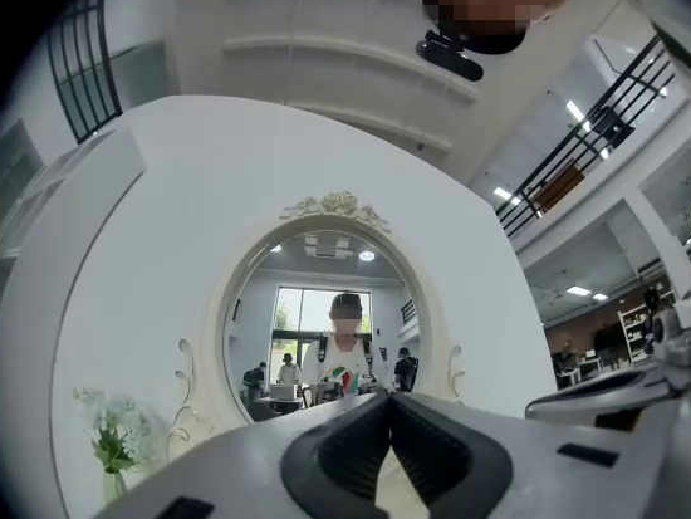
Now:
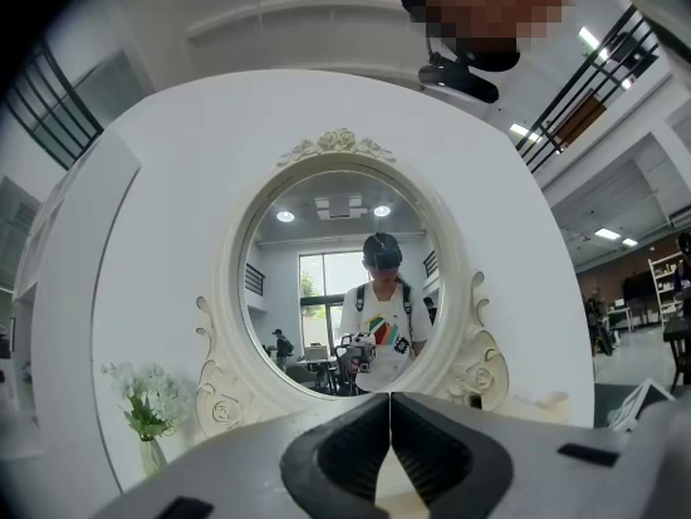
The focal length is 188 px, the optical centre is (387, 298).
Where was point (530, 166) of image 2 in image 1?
[508, 230]
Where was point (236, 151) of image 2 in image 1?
[242, 188]
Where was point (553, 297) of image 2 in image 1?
[521, 362]
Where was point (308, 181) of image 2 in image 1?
[306, 235]
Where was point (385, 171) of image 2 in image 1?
[379, 239]
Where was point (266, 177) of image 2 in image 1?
[268, 226]
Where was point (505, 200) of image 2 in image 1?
[483, 271]
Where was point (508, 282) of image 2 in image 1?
[479, 350]
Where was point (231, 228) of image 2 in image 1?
[226, 271]
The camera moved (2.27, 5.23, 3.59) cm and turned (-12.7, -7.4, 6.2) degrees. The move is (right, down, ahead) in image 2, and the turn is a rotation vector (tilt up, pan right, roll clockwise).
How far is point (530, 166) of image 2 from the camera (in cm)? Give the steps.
Match in image 1: (508, 230)
Lens distortion: too large to triangulate
Depth by eye: about 234.5 cm
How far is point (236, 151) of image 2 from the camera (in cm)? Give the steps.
Match in image 1: (242, 188)
Lens distortion: too large to triangulate
Depth by eye: about 37.7 cm
